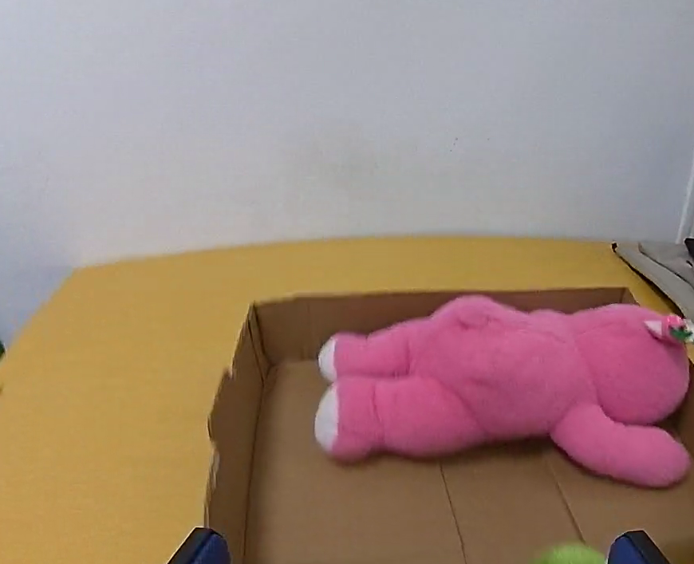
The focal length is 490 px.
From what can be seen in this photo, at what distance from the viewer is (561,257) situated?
85.5cm

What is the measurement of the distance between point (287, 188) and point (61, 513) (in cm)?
65.5

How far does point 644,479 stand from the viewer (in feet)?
1.137

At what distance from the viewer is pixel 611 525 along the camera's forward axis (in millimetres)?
324

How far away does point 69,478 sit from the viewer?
1.332ft

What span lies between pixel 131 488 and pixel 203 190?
1.956 feet

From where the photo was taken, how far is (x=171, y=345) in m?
0.617

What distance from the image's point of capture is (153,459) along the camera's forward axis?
1.415 ft

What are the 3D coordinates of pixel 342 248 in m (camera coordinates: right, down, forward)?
(-0.009, -0.060, 0.881)

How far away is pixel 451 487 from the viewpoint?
0.379 metres

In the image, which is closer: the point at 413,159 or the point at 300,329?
the point at 300,329

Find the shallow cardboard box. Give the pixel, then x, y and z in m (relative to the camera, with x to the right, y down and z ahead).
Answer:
(347,546), at (-0.004, 0.197, 0.329)

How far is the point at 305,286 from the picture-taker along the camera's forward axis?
0.746 meters

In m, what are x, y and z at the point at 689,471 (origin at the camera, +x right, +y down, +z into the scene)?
(0.335, 0.172, 0.366)

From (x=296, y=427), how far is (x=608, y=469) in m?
0.293

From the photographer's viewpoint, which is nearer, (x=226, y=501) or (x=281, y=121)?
(x=226, y=501)

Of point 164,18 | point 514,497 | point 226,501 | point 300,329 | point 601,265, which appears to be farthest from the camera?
point 601,265

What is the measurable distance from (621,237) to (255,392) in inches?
34.07

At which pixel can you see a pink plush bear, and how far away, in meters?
[506,387], 0.377 meters
